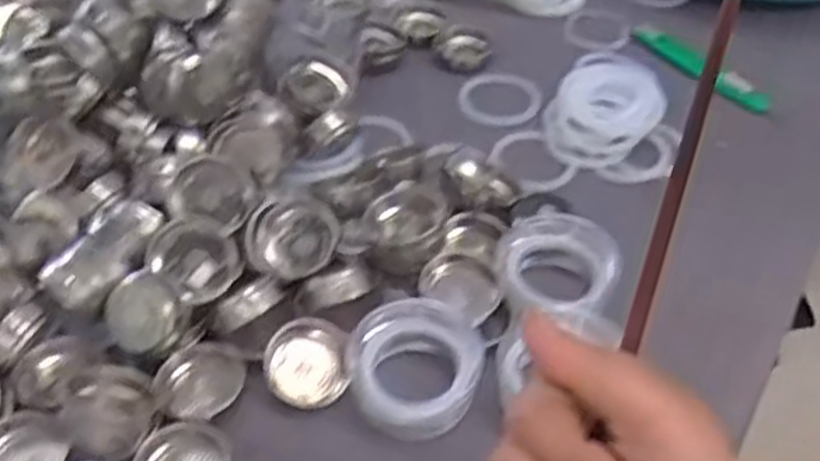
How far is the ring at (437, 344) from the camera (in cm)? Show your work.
Endpoints: (416, 298), (416, 440)
Actual size: about 7.5 cm
Apparent size = 440 - 298 = 142 px
Focal length: about 850 px
Distance from the camera = focal length * actual size / apparent size = 850 * 7.5 / 142 = 44.9 cm
